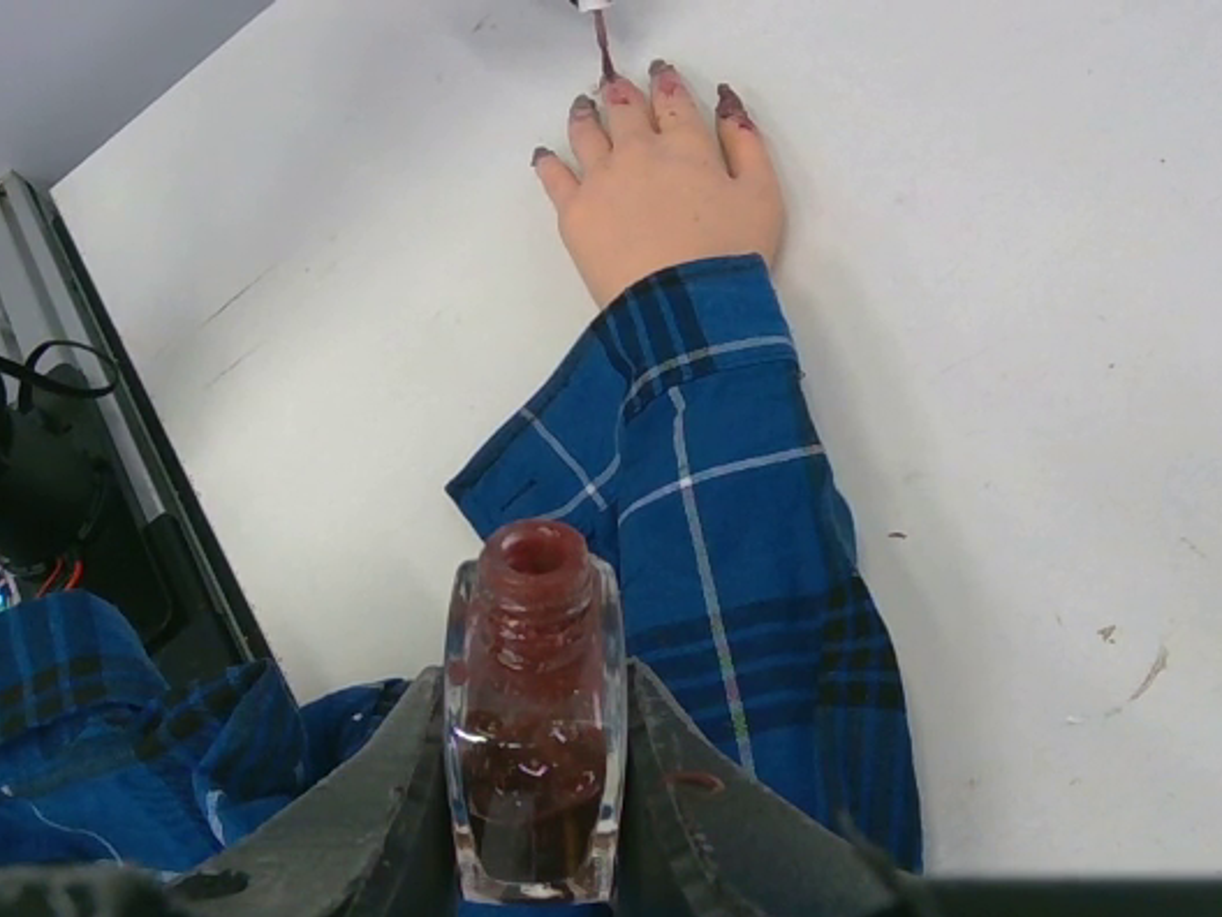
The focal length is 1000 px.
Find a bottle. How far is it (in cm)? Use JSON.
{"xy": [533, 672], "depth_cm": 11.1}
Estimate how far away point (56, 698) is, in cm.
24.3
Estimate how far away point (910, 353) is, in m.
0.356
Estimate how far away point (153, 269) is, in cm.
54.6
